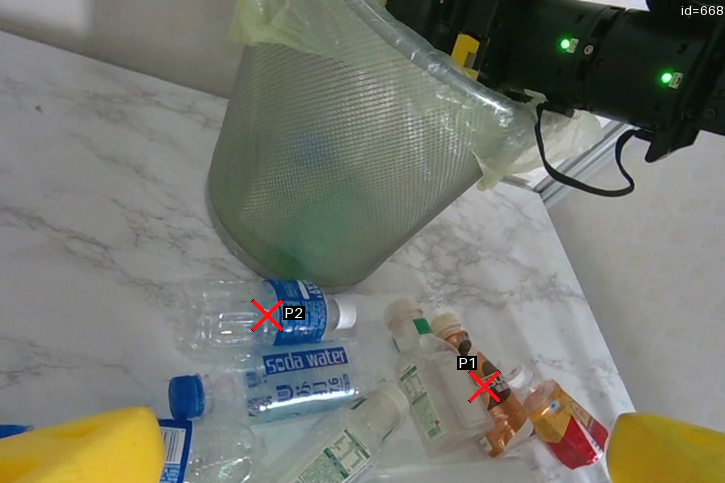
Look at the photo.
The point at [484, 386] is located 41.9 cm from the end effector's fingertips.
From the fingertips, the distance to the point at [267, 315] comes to 30.9 cm.
